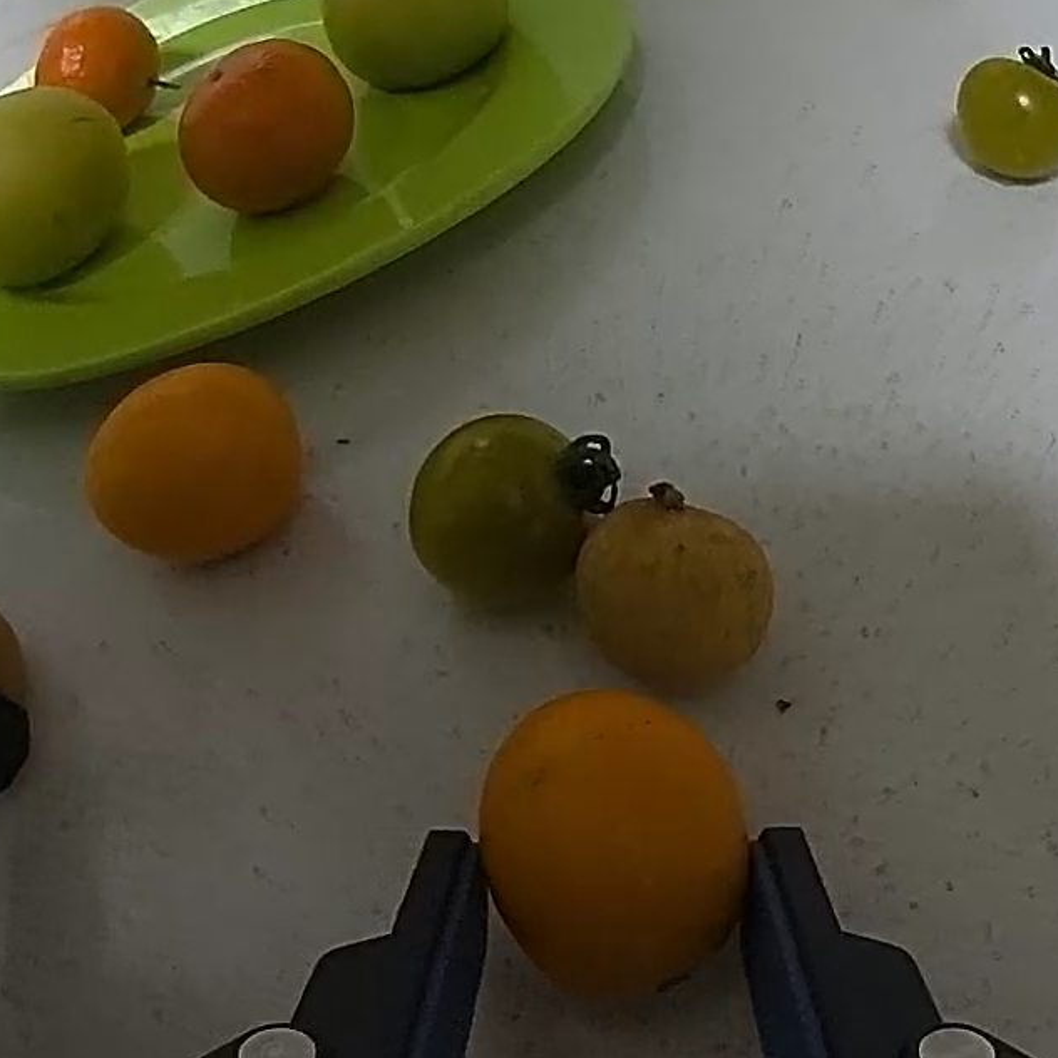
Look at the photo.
In comparison to the orange at column 611, row 822, how is the green plate at column 472, row 158 placed relative to the camera: closer or farther?
Farther.
I need to know whether the orange at column 611, row 822 is too wide for fingers that open to 6.6 cm. Is it? Write 1 for yes and 0 for no.
0
Direction in the image for moving the green plate at column 472, row 158 to the orange at column 611, row 822? Answer up or down.
Down.
